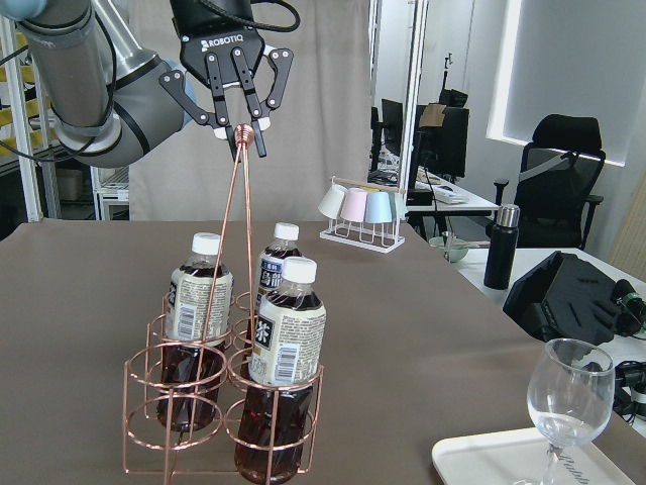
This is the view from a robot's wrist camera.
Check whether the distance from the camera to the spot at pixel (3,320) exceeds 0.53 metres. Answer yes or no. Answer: Yes
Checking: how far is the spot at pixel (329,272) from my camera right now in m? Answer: ~1.159 metres
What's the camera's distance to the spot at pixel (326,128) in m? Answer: ~2.066 metres
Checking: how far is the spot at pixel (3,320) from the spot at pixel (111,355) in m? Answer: ~0.257 metres
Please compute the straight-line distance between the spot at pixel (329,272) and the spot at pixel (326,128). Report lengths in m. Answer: ~1.074 metres
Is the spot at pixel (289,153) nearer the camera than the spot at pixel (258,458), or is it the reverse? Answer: The spot at pixel (258,458)
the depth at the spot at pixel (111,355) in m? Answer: ~0.771 metres
